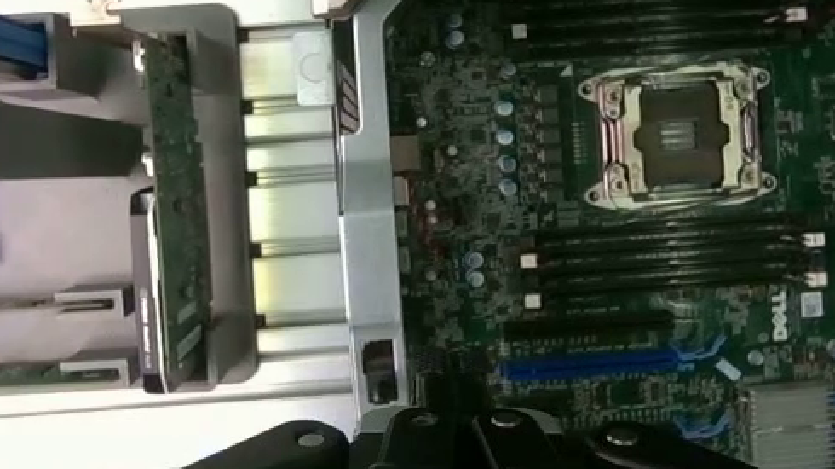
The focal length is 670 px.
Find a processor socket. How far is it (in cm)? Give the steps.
Pixel: (680, 145)
Edge pixels: (598, 141), (756, 131)
Apparent size = sqrt((756 - 598)**2 + (141 - 131)**2) = 158 px
Actual size ~ 8.4 cm
Distance = focal length * actual size / apparent size = 670 * 8.4 / 158 = 35.6 cm
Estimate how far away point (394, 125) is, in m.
0.352
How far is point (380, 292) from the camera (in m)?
0.204
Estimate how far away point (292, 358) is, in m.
0.373
